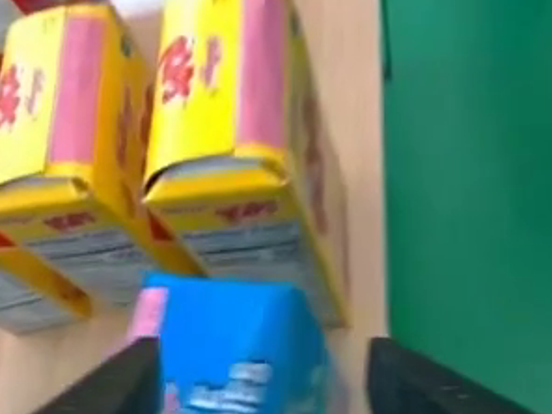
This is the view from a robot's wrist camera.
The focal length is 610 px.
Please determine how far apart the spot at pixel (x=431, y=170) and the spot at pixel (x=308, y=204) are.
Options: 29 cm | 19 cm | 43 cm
29 cm
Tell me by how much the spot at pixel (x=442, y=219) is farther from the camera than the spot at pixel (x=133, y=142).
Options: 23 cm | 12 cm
23 cm
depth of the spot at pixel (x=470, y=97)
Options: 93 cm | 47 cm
47 cm
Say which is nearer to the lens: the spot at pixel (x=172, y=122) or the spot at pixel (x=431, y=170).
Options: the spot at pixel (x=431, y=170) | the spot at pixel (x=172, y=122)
the spot at pixel (x=172, y=122)
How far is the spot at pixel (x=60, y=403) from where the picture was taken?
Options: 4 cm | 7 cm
7 cm
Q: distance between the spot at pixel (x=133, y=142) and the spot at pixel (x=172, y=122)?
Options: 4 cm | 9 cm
4 cm
